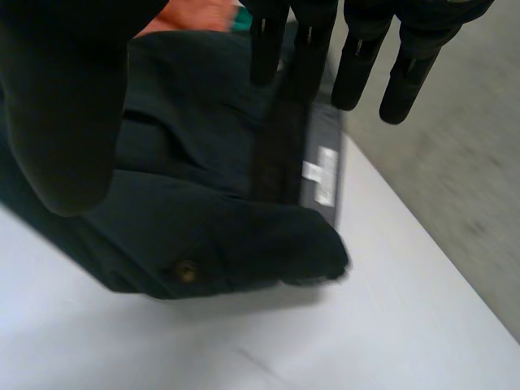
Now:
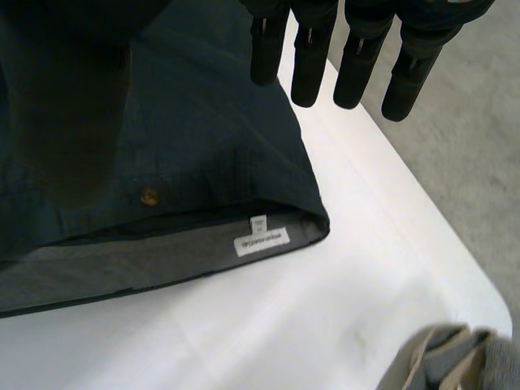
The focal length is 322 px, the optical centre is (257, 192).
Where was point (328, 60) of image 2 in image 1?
[387, 184]
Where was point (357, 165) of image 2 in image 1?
[428, 289]
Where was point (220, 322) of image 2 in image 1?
out of view
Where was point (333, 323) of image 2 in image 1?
out of view
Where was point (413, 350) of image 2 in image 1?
out of view
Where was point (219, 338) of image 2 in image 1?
out of view
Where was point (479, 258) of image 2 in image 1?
out of view
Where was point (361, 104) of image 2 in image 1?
[422, 227]
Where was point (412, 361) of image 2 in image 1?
out of view
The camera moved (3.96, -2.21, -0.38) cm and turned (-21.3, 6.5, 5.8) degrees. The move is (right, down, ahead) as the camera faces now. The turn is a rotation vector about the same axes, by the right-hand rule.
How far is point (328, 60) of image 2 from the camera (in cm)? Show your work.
In image 1: (387, 184)
Lens distortion: small
Corrected for the turn = (387, 184) rotated by (21.3, -6.5, -5.8) degrees = (348, 48)
Disparity in x = 348 - 328 = 20 px
Pixels from centre = 348 - 257 = 91 px
Depth = (focal length × move right - pixels from centre × move ahead) / disparity = (322 × 3.96 - 91 × (-0.38)) / 20 = (1275.12 - (-34.58)) / 20 = 1309.7 / 20 = 65.5 cm
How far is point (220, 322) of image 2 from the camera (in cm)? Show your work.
In image 1: out of view, so can't triangulate
Depth ≈ 26.8 cm
